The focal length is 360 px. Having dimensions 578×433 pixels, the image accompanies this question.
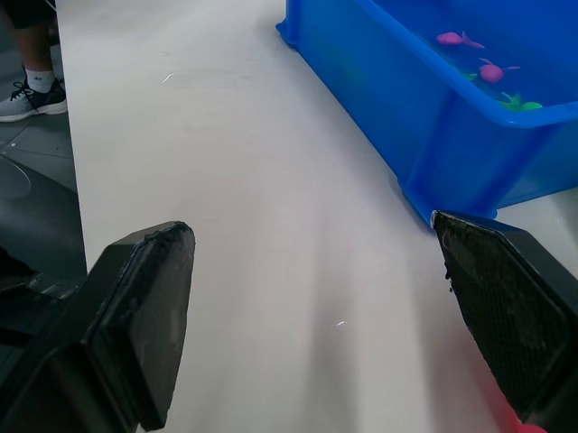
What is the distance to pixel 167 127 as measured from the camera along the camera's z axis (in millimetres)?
269

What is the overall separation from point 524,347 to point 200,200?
7.64 inches

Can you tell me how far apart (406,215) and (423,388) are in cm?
10.6

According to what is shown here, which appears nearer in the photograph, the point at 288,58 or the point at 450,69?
the point at 450,69

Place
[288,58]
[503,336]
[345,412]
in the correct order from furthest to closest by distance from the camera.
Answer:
[288,58] > [345,412] > [503,336]

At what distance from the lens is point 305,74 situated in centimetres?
32.5

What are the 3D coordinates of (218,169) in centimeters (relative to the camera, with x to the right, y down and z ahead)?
(-4.9, -3.1, 24.5)

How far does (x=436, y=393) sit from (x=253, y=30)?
0.367m

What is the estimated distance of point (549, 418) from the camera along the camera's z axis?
0.061 meters

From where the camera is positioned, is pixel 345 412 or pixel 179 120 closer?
pixel 345 412

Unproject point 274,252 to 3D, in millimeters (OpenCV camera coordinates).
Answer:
(-9, 22, 207)

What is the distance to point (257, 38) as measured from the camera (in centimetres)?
36.4

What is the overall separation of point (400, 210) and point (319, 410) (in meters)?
0.132

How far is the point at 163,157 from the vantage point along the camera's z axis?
0.250 m

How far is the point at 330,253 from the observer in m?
0.210

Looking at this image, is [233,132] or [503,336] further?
[233,132]

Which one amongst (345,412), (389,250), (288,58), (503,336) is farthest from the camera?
(288,58)

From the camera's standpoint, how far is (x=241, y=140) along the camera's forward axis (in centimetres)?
26.6

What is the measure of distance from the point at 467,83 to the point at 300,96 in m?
0.164

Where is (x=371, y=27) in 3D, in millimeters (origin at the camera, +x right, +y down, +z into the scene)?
(51, -115, 217)

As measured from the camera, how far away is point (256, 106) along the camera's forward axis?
0.292 meters

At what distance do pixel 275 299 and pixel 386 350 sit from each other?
0.199 feet

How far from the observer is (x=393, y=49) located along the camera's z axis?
0.671 feet
